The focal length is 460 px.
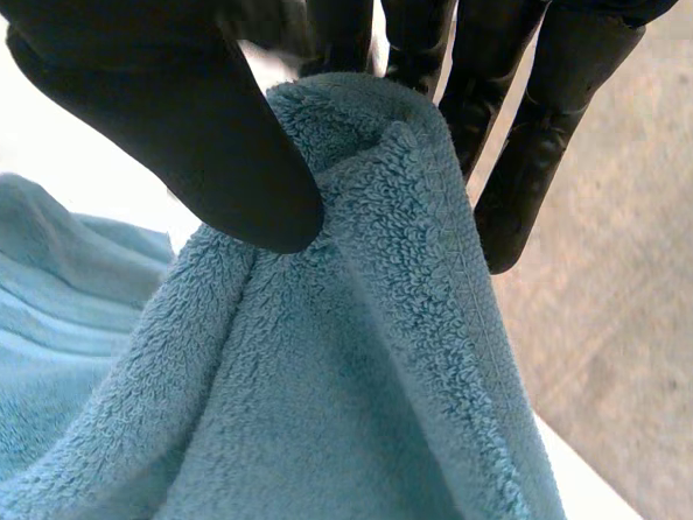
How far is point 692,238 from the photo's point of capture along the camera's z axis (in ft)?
1.890

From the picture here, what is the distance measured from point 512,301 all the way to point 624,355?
171 millimetres

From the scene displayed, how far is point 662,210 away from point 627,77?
8.24 inches

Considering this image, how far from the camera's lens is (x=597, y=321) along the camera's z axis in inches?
24.95

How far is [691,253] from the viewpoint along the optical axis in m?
0.574

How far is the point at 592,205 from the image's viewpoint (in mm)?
666

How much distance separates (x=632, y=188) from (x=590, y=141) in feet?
0.322

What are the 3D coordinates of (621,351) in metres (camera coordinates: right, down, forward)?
(0.367, 0.122, 0.607)

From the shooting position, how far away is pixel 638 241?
0.616 meters

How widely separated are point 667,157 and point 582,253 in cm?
16.5

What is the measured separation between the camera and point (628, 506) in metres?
0.567

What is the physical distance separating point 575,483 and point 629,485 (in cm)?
8.7

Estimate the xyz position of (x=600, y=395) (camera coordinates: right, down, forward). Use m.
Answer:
(0.343, 0.184, 0.615)

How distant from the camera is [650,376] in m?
0.580

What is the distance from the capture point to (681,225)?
0.586 metres

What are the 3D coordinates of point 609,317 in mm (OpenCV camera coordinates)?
(361, 79, 624)

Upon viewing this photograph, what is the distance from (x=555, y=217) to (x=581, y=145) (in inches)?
4.55

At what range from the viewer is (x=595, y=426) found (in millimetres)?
611
